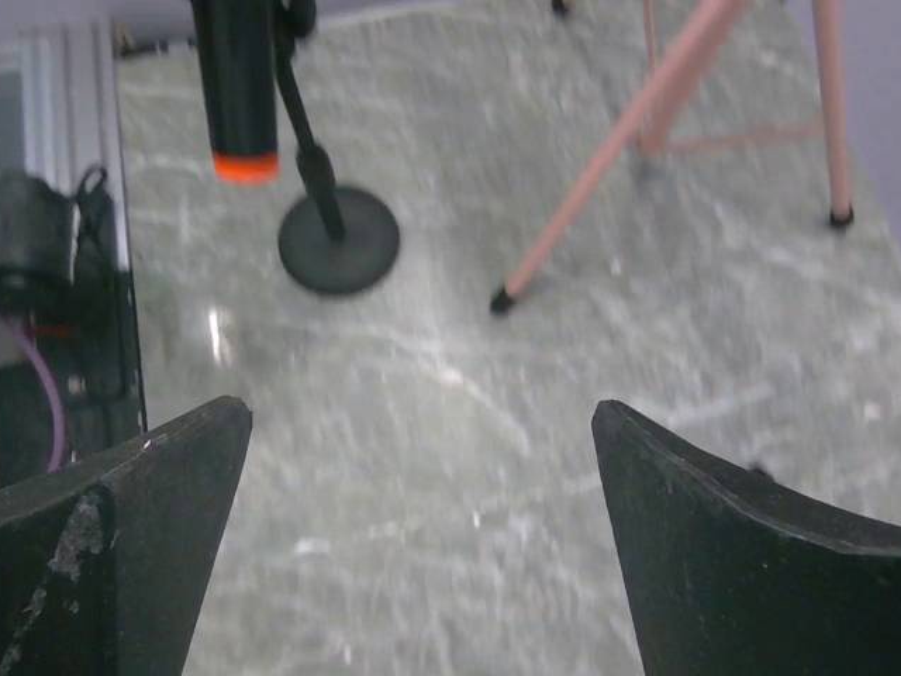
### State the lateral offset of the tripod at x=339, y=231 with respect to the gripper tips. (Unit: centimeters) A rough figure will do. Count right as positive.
-8

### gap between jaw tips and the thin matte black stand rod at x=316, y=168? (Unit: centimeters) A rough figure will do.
33

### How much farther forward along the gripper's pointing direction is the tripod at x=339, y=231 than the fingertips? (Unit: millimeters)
328

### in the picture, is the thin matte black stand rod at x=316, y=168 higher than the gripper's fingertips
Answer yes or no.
yes

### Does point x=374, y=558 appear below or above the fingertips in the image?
below

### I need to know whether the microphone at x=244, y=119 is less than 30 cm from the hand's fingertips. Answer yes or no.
yes

